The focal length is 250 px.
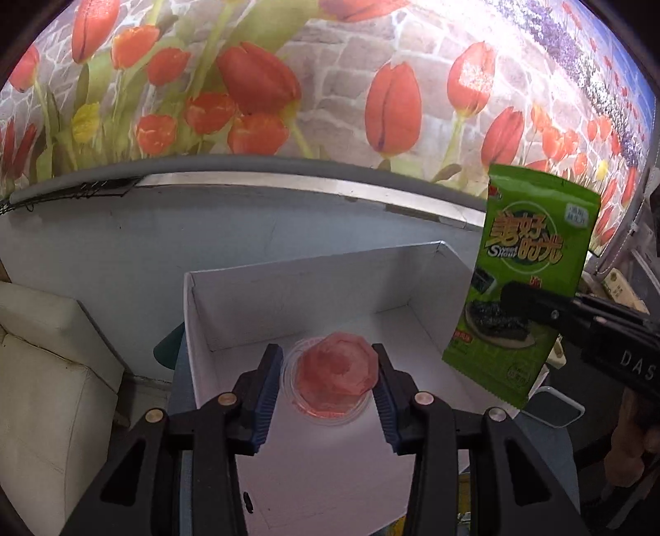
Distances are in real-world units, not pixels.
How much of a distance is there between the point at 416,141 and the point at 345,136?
0.245 ft

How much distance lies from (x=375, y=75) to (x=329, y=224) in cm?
20.0

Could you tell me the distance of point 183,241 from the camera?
0.320m

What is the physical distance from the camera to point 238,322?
23.7 centimetres

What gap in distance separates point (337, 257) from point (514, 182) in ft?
0.532

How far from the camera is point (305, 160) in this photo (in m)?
0.220

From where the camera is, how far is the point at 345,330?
12.21 inches

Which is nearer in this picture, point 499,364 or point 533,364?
point 533,364

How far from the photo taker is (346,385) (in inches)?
3.57

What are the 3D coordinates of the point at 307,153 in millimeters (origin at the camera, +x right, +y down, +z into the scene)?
(-17, -123, 216)

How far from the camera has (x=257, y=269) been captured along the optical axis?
7.98 inches

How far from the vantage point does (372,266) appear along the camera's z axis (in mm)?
261

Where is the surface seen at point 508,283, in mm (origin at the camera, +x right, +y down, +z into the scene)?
(109, -1, 123)

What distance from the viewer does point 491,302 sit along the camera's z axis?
132 millimetres

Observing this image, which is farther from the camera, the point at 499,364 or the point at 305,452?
the point at 305,452

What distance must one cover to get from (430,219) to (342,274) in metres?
0.177

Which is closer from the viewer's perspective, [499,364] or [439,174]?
[499,364]

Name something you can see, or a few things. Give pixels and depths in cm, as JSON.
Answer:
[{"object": "open box", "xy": [289, 289], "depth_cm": 23.3}, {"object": "bright green seaweed packet", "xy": [533, 280], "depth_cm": 10.9}, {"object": "pink jelly cup", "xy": [330, 373], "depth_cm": 9.3}]
